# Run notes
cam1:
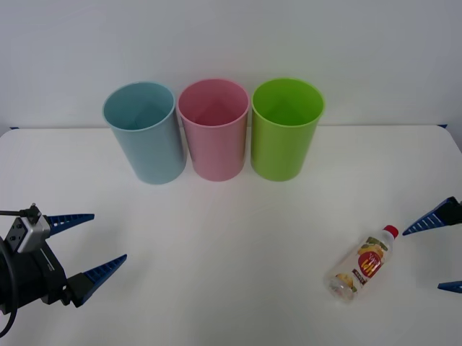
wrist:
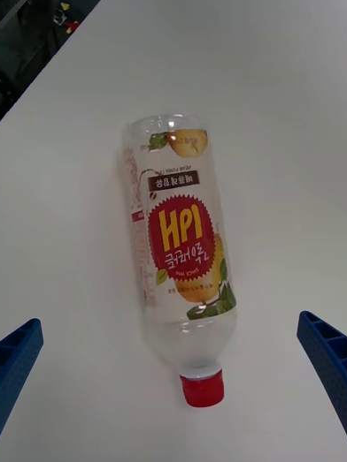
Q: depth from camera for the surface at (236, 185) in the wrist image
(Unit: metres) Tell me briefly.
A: About 0.331 metres from the camera.
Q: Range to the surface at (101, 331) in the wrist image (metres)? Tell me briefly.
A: Around 0.271 metres.
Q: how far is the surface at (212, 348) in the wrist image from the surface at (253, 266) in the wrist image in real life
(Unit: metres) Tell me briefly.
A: Approximately 0.107 metres.
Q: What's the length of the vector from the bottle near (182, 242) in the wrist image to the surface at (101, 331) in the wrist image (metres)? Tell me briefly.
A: Around 0.101 metres.
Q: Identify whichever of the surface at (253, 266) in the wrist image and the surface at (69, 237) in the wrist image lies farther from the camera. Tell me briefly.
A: The surface at (253, 266) in the wrist image is farther.
